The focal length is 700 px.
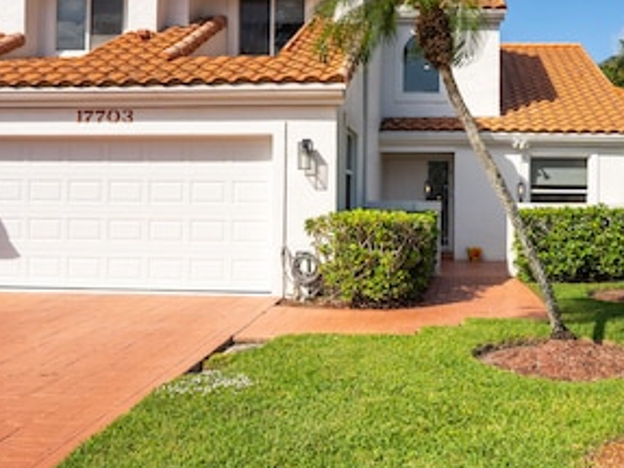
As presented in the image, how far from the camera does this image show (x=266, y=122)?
11.5 meters

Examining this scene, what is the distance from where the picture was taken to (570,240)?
13.1 m

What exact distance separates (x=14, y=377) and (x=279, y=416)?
311 cm

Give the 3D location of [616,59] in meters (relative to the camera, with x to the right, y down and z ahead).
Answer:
(17.38, -9.94, 37.53)

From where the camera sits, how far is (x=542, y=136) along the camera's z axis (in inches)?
648

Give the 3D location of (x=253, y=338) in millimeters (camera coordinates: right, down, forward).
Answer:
(-668, 1262, 8836)

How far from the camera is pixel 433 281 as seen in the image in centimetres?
1343

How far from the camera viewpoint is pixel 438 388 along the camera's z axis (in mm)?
6270

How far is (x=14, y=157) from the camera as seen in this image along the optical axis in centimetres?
1274

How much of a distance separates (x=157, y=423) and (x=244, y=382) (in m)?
1.21

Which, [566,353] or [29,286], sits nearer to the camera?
[566,353]

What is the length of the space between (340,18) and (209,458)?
545 centimetres

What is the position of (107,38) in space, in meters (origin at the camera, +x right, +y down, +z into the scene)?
(-4.25, -4.18, 15.60)

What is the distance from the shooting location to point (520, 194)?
1661cm

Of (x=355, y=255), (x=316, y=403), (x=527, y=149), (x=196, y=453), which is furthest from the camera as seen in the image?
(x=527, y=149)

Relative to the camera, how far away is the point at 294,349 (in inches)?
314

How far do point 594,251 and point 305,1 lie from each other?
8.16 meters

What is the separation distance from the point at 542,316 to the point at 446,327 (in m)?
1.65

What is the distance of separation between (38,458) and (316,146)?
699 cm

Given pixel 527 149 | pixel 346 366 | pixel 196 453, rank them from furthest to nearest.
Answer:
1. pixel 527 149
2. pixel 346 366
3. pixel 196 453

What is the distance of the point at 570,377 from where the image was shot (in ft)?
21.8

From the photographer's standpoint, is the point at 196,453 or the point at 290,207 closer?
the point at 196,453

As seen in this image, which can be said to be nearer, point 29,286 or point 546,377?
point 546,377
